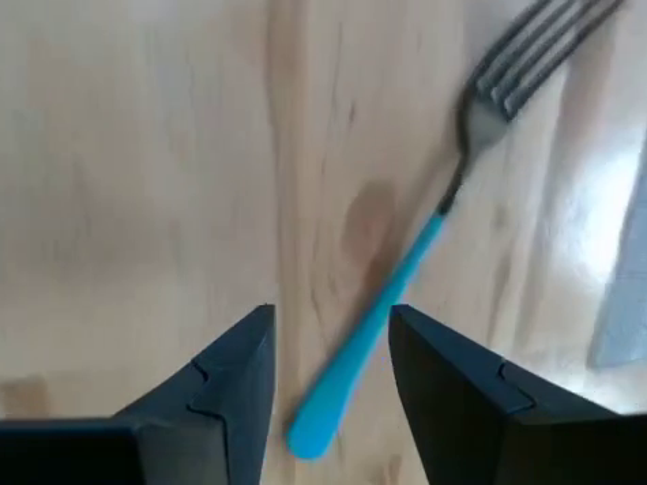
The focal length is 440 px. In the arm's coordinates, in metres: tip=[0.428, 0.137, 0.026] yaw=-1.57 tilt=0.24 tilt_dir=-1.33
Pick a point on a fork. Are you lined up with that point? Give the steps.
Fork: at (399, 285)
Spot straight below the gripper: (307, 277)
Gap right in the image ≈ 0.029 m
Gap up in the image ≈ -0.004 m
Image right, in the arm's axes = (cos(yaw), sin(yaw)) = (cos(-1.57), sin(-1.57)) = (0.001, -1.000)
Image up, in the arm's axes = (-sin(yaw), cos(yaw)) = (1.000, 0.001)
Move = gap right × image right + gap up × image up = 0.029 × (0.001, -1.000) + (-0.004) × (1.000, 0.001) = (-0.004, -0.029) m
Goal = tip + move = (0.428, 0.137) + (-0.004, -0.029) = (0.424, 0.108) m
Distance to move = √((-0.004)² + (-0.029)²) = 0.029 m
Lined up (within 0.02 m)? 0.029 ≥ 0.02, so no
